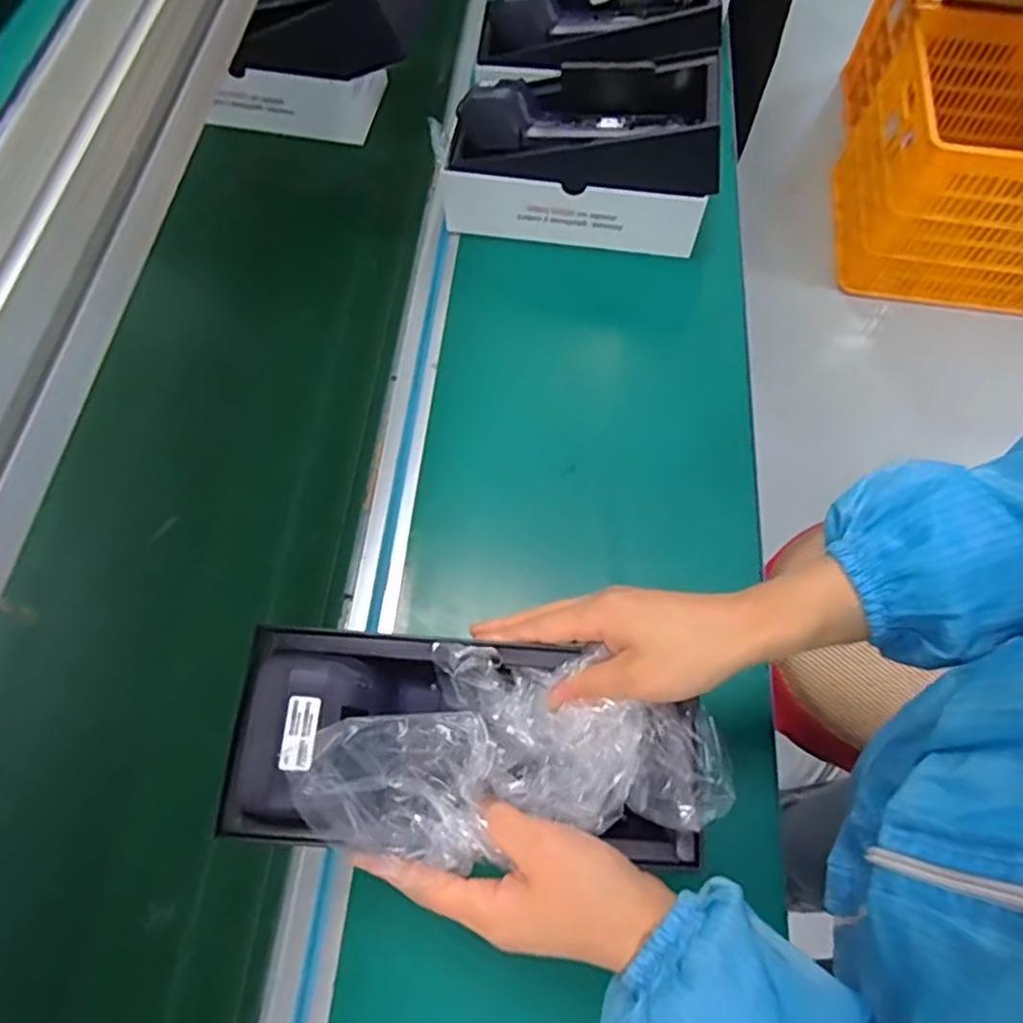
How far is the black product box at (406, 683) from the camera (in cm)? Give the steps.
Edges: (218, 809), (701, 842)
Actual size ≈ 26.1 cm
Size in the image = sqrt((701 - 218)^2 + (842 - 809)^2) = 484 px
Focal length ≈ 670 px
Distance = focal length * actual size / size in the image = 670 * 26.1 / 484 = 36.1 cm
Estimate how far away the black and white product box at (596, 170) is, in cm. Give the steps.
Edges: (440, 174), (720, 174)
Actual size ≈ 27.9 cm
Size in the image = 720 - 440 = 280 px
Distance = focal length * actual size / size in the image = 670 * 27.9 / 280 = 66.8 cm
